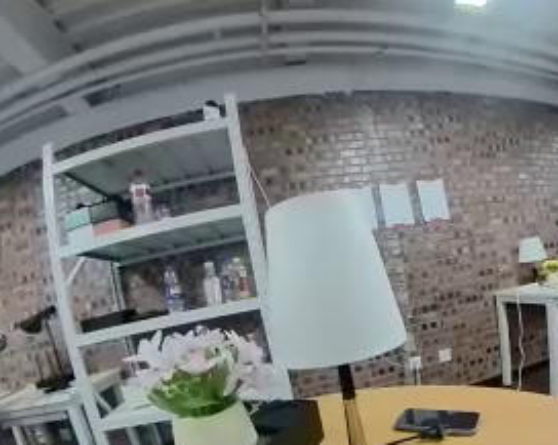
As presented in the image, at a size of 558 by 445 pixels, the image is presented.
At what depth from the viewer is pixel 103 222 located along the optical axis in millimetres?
1398

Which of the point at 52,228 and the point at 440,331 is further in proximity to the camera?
the point at 440,331

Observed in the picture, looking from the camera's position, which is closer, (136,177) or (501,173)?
(136,177)

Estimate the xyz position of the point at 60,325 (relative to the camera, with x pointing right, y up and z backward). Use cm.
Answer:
(-150.9, -59.3, -184.7)

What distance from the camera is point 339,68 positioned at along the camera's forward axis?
7.384 feet

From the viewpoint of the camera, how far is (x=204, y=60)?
1.953 m

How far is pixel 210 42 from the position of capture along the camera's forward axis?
1.879 metres

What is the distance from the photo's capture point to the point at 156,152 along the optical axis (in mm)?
1574

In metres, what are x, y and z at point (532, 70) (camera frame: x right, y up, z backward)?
(1.975, 1.416, -2.078)

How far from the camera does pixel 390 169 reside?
2084 mm

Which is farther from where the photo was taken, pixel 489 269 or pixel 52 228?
pixel 489 269

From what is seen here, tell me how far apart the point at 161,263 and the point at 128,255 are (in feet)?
0.723

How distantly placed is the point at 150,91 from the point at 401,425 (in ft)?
8.074

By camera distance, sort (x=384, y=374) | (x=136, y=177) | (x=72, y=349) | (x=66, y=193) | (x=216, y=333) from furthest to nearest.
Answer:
(x=66, y=193), (x=384, y=374), (x=136, y=177), (x=72, y=349), (x=216, y=333)

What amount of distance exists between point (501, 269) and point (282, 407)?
219.4 centimetres

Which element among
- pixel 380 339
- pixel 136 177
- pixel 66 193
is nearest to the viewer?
pixel 380 339

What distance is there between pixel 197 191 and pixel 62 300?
1.032m

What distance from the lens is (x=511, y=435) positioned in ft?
1.010

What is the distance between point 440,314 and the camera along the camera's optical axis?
1854 millimetres

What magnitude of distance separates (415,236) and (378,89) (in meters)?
1.113

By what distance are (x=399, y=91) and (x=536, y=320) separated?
2.081 m

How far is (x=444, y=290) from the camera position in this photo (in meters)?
1.893

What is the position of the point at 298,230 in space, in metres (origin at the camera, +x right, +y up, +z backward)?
(0.019, -0.008, -0.308)
